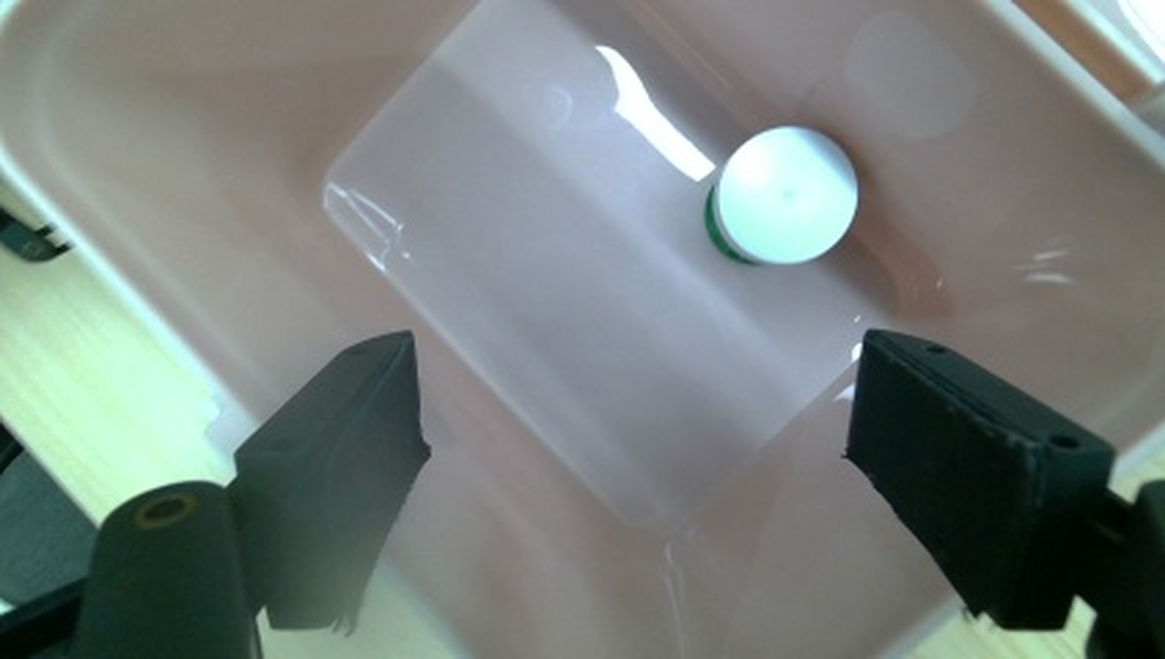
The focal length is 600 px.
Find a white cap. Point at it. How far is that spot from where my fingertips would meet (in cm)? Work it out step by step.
Where the fingertips would meet: pixel (628, 363), depth ~ 11.2 cm
White cap: pixel (784, 196), depth ~ 17.5 cm
Forward = object depth - fingertip depth = 17.5 - 11.2 = 6.3 cm
Right of the fingertips ~ 5.1 cm
Down from the fingertips ~ -4.5 cm
Distance = sqrt(forward**2 + right**2 + down**2) = sqrt(6.3**2 + 5.1**2 + (-4.5)**2) = 9.3 cm
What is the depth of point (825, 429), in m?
0.219
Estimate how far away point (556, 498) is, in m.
0.243
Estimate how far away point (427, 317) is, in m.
0.246
